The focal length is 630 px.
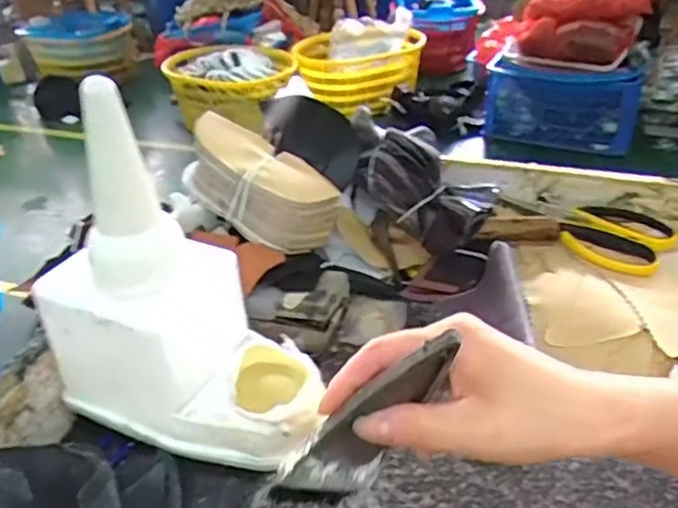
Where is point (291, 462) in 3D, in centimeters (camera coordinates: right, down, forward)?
(-2.4, 10.5, 31.8)

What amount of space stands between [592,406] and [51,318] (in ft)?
1.168

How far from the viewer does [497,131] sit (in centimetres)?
228.6

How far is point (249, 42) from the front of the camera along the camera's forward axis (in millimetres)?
2152

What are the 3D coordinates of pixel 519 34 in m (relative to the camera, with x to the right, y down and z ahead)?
(0.565, -0.689, 1.973)

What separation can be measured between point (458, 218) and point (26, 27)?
231.3 centimetres

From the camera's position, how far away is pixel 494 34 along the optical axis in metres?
2.172

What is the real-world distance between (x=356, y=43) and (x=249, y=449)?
80.33 inches

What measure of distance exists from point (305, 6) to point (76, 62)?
89.6 centimetres

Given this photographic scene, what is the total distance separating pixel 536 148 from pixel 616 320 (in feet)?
5.995

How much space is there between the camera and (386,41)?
220.0 centimetres

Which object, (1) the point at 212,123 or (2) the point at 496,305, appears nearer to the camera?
(2) the point at 496,305

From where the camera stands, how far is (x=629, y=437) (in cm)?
29.2

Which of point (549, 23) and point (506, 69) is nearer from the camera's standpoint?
point (549, 23)

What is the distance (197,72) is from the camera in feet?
6.739

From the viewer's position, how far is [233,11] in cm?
209.8

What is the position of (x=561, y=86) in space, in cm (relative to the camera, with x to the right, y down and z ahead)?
(71.3, -53.8, 202.3)

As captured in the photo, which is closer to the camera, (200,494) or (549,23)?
(200,494)

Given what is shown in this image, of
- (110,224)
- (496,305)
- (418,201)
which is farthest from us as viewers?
(418,201)

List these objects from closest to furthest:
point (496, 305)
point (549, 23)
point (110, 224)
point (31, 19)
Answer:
1. point (110, 224)
2. point (496, 305)
3. point (549, 23)
4. point (31, 19)

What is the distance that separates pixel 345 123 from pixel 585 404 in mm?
448

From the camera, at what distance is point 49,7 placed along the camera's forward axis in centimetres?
241.8

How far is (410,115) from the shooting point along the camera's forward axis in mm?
2354
